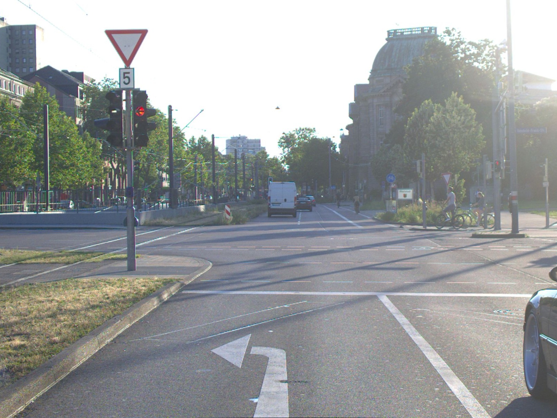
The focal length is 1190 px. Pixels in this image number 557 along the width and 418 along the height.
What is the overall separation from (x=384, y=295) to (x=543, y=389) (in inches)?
362

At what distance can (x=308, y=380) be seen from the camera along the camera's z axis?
31.3 ft

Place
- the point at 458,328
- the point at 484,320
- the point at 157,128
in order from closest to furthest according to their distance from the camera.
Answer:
the point at 458,328 → the point at 484,320 → the point at 157,128

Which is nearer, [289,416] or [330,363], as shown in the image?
[289,416]

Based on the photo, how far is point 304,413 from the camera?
8.18 m

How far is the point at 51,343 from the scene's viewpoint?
435 inches

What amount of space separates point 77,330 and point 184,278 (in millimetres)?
8919

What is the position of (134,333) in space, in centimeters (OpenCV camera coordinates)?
(-152, 131, 1267)

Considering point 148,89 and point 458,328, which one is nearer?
point 458,328

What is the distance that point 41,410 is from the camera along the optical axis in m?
8.24

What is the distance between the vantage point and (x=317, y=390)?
9134mm

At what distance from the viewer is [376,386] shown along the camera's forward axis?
935 cm

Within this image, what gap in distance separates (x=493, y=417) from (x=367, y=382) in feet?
5.42

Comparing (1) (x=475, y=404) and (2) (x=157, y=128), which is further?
(2) (x=157, y=128)

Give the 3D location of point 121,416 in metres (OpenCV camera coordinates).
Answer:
(-1.06, 1.40, 8.10)

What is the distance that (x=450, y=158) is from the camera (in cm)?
6949

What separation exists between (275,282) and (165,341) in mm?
8378

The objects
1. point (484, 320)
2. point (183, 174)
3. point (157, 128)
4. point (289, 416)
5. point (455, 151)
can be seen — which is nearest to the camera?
point (289, 416)

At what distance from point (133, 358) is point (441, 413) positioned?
358 centimetres

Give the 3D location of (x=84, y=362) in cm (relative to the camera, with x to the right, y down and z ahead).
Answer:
(-164, 129, 1009)

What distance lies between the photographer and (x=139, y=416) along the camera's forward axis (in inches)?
319

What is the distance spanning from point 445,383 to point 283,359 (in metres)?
1.80

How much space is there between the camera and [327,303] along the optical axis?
1652 cm
